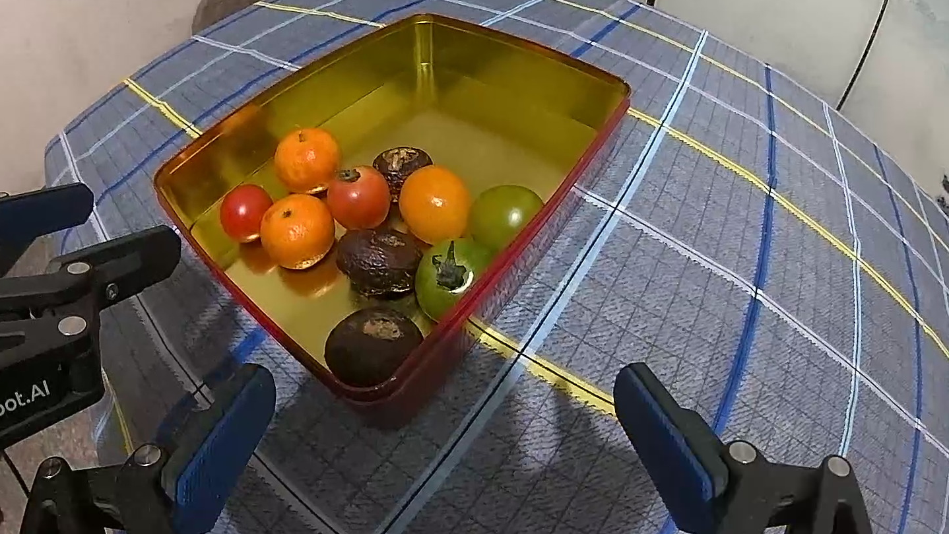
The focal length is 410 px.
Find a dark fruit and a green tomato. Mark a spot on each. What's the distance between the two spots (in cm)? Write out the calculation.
Dark fruit: pixel (379, 261), depth ≈ 17.0 cm
Green tomato: pixel (449, 267), depth ≈ 15.7 cm
Offset across the image ≈ 2.9 cm
Depth offset = 17.0 - 15.7 = 1.3 cm
Straight-line distance = √(offset across the image² + depth offset²) = √(2.9² + 1.3²) = 3.2 cm
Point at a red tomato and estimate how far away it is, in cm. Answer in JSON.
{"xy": [243, 207], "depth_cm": 19.1}
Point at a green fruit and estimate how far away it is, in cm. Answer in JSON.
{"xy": [500, 213], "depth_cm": 17.9}
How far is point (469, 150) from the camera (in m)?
0.25
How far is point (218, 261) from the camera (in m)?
0.20
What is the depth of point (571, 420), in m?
0.15
